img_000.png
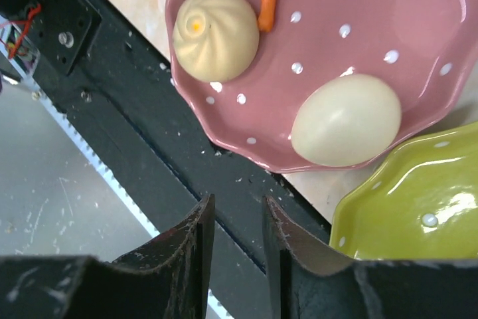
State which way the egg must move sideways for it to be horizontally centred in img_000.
left
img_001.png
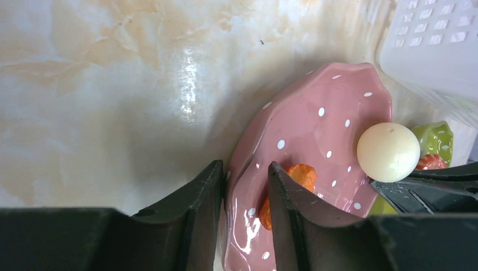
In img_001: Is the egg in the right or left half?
right
